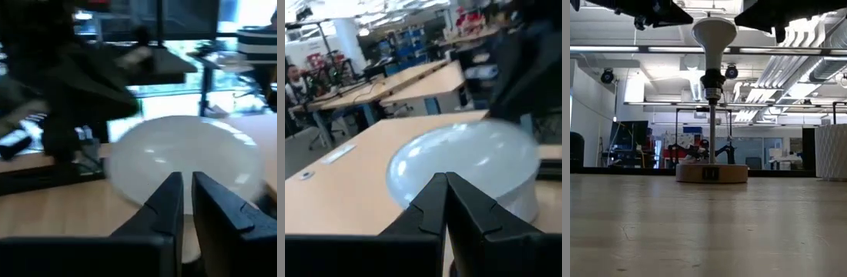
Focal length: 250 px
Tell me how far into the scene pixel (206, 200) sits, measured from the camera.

~7.8 centimetres

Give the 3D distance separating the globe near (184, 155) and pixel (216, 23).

~328.2 centimetres

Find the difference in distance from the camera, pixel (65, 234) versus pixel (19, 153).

~27.8 centimetres

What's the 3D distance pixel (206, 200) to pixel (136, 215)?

~2.4 centimetres

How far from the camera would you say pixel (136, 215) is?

~6.8 centimetres

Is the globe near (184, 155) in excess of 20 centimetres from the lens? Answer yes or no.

no

